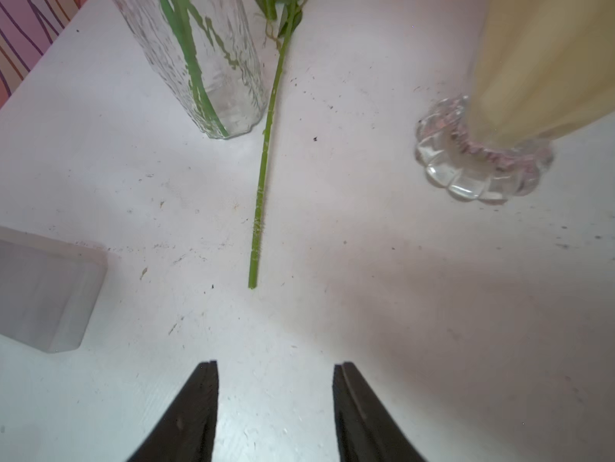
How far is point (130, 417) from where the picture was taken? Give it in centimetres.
Approximately 19.0 centimetres.
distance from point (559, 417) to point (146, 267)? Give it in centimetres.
I get 31.2 centimetres.
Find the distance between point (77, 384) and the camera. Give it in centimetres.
I'd estimate 20.0 centimetres.
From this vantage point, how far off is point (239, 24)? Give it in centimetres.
I'd estimate 18.9 centimetres.
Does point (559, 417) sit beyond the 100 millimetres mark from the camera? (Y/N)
Y
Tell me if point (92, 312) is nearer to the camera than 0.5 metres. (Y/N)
Y
